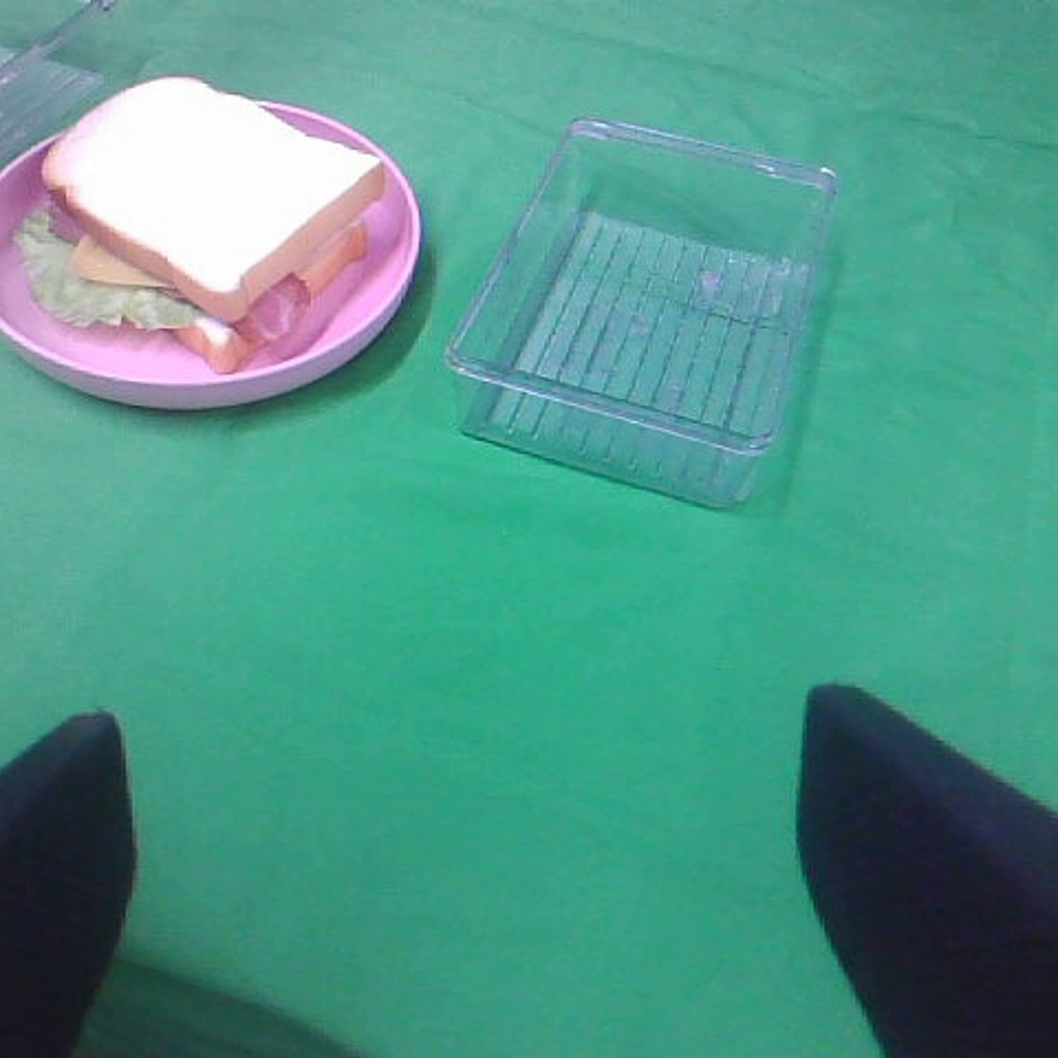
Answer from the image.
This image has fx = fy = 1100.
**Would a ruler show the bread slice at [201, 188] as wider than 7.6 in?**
No.

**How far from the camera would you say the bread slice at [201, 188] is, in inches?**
19.2 in.

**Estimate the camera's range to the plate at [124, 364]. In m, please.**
0.479 m.

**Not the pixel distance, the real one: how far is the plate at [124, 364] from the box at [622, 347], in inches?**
8.8 in.

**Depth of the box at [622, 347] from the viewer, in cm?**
50.8 cm.

